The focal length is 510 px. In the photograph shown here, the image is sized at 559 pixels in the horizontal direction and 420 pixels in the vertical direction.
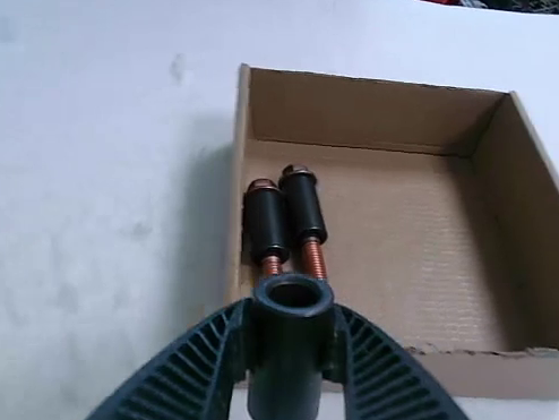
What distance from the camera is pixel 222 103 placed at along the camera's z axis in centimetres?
32.3

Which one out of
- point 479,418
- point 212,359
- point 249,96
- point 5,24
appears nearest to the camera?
point 212,359

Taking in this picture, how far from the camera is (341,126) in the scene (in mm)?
289

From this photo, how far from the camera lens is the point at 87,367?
0.210 m

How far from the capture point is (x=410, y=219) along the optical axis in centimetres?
27.4

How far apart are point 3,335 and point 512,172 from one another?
0.829 ft

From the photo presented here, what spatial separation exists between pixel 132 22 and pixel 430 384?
1.125 feet

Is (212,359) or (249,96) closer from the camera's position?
(212,359)

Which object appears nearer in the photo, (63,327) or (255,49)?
(63,327)

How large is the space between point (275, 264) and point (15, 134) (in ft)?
0.543

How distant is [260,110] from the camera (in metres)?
0.284

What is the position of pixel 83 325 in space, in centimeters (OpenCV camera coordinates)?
(-8.4, 5.0, 22.2)

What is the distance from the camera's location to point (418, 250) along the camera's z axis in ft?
0.858

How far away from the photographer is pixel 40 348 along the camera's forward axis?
0.214 m

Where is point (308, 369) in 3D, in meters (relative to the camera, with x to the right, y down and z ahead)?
(0.007, 0.040, 0.127)

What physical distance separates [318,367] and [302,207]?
130 mm

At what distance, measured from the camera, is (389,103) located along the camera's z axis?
0.914ft

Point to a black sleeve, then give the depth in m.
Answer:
[292,359], 0.125 m
